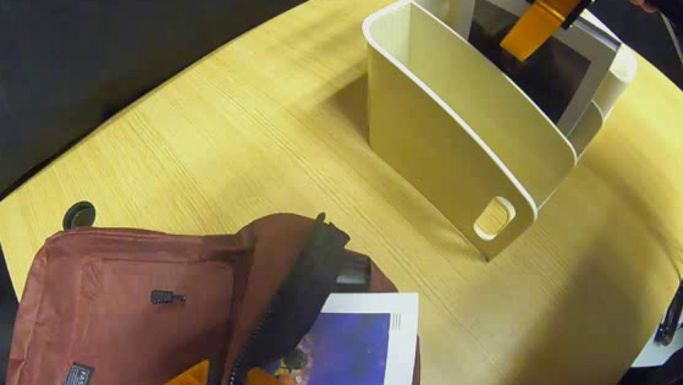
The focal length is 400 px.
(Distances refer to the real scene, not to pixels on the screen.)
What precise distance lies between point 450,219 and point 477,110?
14.2cm

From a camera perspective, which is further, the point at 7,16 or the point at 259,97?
the point at 259,97

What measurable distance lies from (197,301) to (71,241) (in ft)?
0.512

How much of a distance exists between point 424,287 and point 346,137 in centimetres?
23.5

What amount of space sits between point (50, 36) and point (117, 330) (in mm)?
386

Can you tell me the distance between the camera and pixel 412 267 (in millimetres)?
430

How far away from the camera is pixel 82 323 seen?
11.88 inches

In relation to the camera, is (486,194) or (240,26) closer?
(486,194)

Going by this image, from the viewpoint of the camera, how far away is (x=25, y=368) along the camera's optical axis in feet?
0.850

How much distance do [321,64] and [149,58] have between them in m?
0.257

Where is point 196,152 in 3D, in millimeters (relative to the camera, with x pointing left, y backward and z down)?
(195, -502, -65)

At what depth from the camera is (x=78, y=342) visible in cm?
29.1

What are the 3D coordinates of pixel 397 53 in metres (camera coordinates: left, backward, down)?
(-0.073, -0.419, -0.176)

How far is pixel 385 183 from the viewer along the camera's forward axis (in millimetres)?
478

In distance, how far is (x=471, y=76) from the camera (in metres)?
0.386

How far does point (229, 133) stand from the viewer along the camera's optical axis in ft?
1.692

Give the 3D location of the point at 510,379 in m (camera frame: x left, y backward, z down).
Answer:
(-0.209, -0.366, 0.222)

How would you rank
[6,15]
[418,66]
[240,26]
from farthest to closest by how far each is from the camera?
1. [240,26]
2. [418,66]
3. [6,15]

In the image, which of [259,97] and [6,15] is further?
[259,97]

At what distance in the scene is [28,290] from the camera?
30.0cm

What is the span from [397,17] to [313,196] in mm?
254

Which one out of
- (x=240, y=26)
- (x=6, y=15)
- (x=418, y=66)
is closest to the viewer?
(x=6, y=15)

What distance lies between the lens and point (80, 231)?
339 mm
